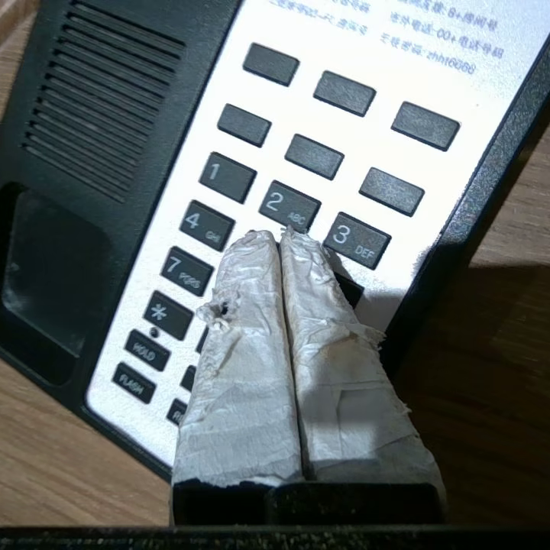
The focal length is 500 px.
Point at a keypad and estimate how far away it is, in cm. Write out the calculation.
Location: (288, 207)
Opposite edges: (265, 195), (312, 219)
Apparent size = sqrt((312 - 265)^2 + (219 - 195)^2) = 53 px
Real size ≈ 1.4 cm
Distance from the camera = focal length * real size / apparent size = 500 * 1.4 / 53 = 13.2 cm
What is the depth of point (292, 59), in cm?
13.1
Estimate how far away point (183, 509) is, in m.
0.069
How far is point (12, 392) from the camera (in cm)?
20.7
